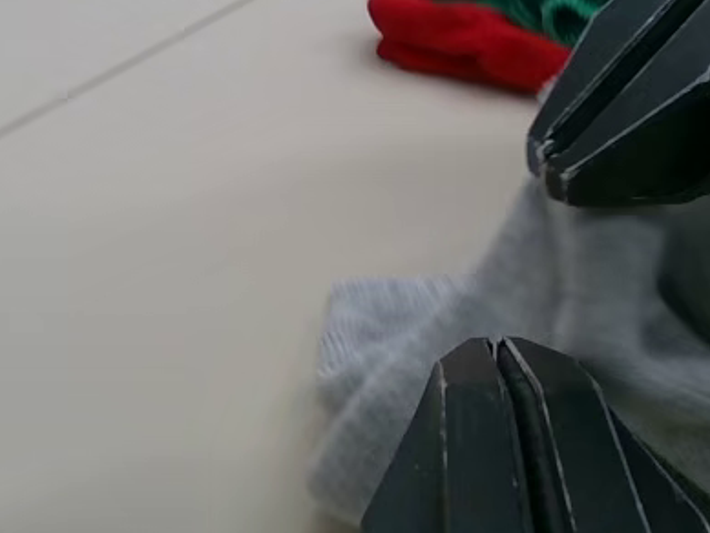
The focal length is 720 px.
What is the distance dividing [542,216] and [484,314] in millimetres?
18

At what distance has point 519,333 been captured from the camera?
4.18 inches

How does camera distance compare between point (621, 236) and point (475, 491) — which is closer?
point (475, 491)

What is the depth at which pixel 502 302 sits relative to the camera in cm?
11.0

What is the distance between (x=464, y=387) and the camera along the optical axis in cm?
7.4

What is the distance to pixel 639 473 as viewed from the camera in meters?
0.063

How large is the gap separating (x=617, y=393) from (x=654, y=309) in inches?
0.66

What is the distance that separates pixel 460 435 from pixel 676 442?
3.7cm

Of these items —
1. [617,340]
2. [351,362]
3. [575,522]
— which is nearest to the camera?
[575,522]

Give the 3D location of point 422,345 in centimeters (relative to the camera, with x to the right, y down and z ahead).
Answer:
(1.1, 1.3, 12.0)

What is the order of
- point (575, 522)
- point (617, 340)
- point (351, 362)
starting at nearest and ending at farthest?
1. point (575, 522)
2. point (617, 340)
3. point (351, 362)

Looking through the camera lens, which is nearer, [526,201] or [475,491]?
[475,491]

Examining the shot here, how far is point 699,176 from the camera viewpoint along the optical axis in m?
0.089

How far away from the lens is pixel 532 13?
1.032 ft

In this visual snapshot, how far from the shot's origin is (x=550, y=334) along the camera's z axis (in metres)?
0.101

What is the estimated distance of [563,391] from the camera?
7.1cm

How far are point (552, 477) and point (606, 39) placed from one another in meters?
0.063

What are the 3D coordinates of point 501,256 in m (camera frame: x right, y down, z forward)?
(0.023, -0.002, 0.113)

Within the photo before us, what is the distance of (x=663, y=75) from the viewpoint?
0.084 meters

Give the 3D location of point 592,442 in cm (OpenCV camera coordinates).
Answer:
(2.2, 1.7, 6.5)
